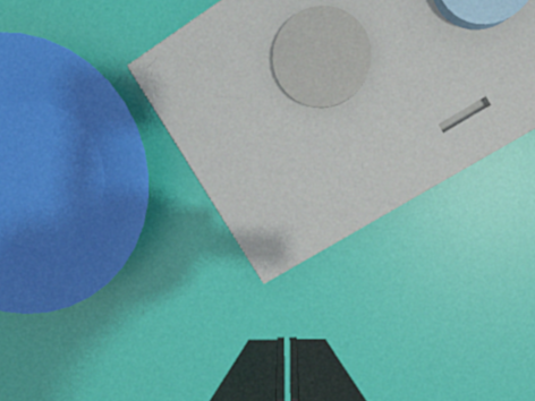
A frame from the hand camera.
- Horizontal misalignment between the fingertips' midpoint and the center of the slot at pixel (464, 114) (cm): 9.4
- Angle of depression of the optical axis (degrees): 78
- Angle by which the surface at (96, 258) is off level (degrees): 31
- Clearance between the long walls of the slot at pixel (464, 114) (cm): 0.5
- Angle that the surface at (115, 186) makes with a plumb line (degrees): 61
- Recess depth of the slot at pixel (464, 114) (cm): 0.5
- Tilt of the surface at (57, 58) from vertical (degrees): 59
